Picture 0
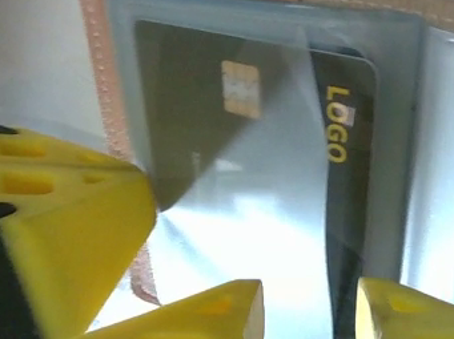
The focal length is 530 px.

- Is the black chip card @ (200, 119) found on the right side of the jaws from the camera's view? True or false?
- False.
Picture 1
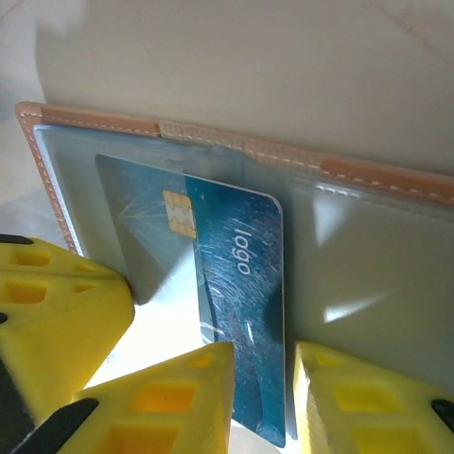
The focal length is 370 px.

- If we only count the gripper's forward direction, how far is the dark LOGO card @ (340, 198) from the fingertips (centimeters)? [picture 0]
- 1.3 cm.
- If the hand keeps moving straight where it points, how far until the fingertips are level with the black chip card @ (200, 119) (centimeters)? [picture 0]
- 2.9 cm.
